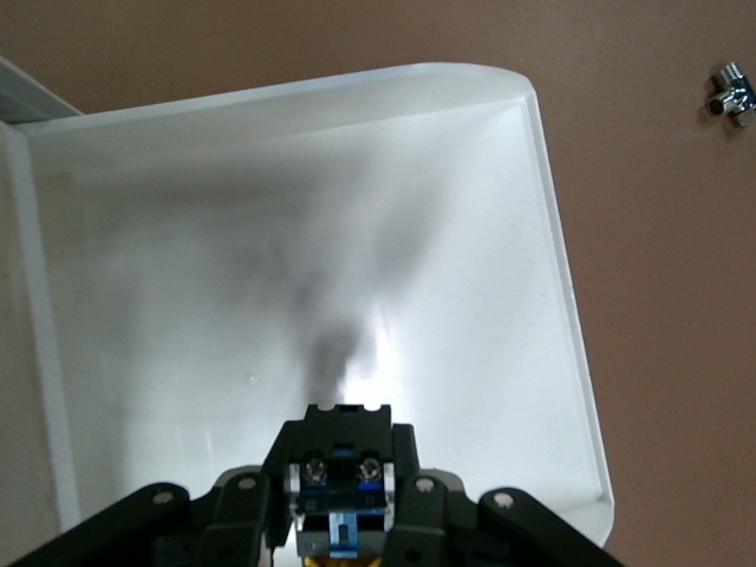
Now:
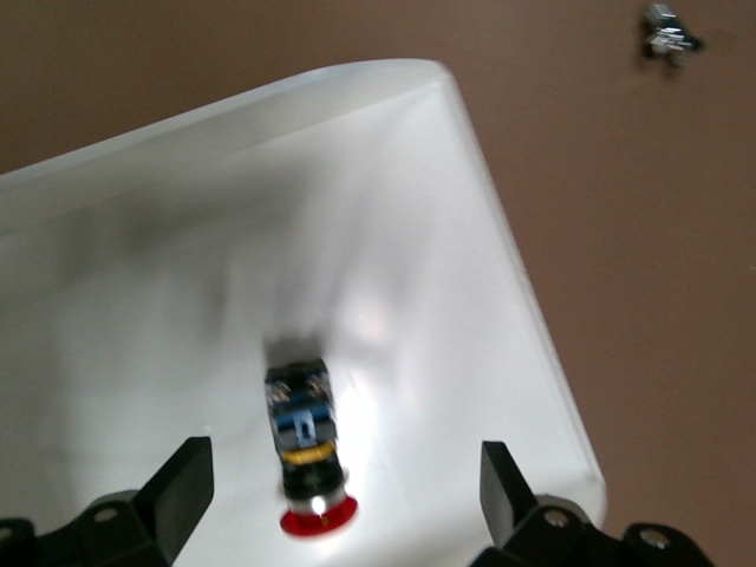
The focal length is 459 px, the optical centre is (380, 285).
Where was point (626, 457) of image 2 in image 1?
[624, 495]
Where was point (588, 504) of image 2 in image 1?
[593, 523]
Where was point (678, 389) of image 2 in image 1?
[687, 438]
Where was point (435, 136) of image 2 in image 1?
[510, 147]
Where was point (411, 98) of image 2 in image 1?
[494, 108]
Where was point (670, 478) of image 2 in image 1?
[664, 525]
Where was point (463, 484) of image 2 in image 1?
[477, 480]
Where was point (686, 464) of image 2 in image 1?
[683, 515]
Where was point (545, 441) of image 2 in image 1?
[561, 454]
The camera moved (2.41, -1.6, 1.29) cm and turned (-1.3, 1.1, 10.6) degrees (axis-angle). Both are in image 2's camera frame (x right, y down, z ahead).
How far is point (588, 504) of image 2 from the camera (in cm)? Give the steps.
In image 1: (593, 523)
Lens distortion: small
With the camera's turn undone = (593, 523) rotated by (1.3, -1.1, -10.6) degrees = (619, 466)
Disparity in y = 466 − 504 = -38 px
Pixels from centre = 466 − 285 = 181 px
Depth = (focal length × move down − pixels from centre × move ahead) / disparity = (459 × (-1.6) − 181 × 1.29) / (-38) = (-734.4 − 233.49) / (-38) = -967.89 / (-38) = 25.5 cm
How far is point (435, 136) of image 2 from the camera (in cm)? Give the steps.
In image 1: (510, 147)
Lens distortion: small
With the camera's turn undone = (510, 147) rotated by (1.3, -1.1, -10.6) degrees = (473, 115)
Disparity in x = 473 − 435 = 38 px
Pixels from centre = 473 − 380 = 93 px
Depth = (focal length × move right − pixels from centre × move ahead) / disparity = (459 × 2.41 − 93 × 1.29) / 38 = (1106.19 − 119.97) / 38 = 986.22 / 38 = 26.0 cm
